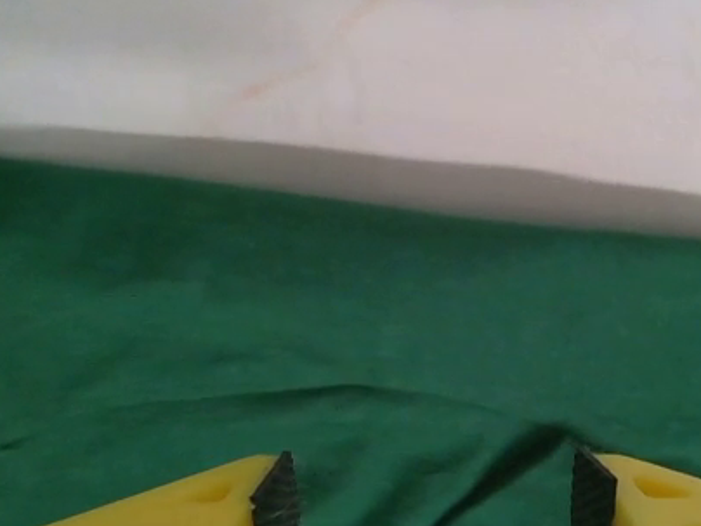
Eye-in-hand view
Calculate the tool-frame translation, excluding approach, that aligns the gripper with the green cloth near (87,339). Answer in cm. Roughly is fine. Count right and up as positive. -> (-8, -2)
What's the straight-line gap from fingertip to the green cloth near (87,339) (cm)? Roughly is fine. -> 11
